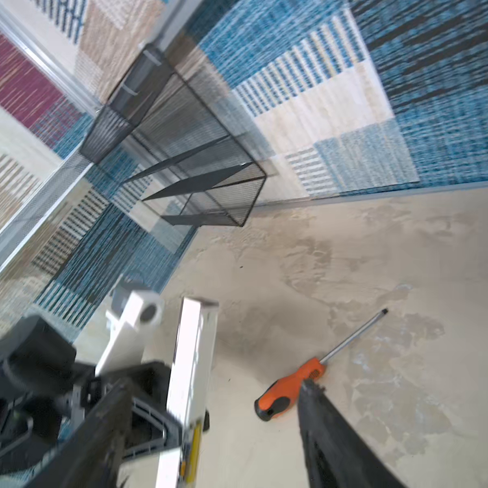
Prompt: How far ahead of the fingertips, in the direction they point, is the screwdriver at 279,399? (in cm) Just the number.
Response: 15.6

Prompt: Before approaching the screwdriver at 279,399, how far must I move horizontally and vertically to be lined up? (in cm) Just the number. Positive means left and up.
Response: -8.3, -22.6

